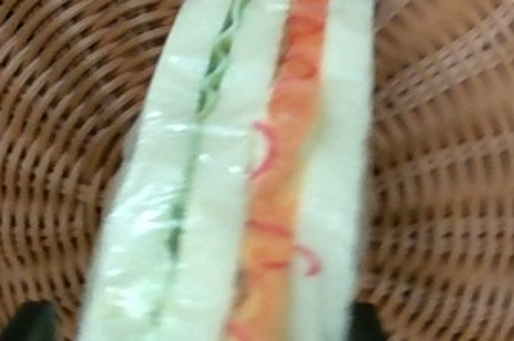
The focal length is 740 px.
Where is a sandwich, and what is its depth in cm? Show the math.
Position in the image: (241, 241)
Edges: (101, 227), (354, 293)
Size in the image = √((354 − 101)² + (293 − 227)²) = 261 px
True size ≈ 5.2 cm
Distance = focal length × true size / size in the image = 740 × 5.2 / 261 = 14.7 cm
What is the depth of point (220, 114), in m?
0.162
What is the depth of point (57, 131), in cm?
22.8
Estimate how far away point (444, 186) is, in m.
0.212
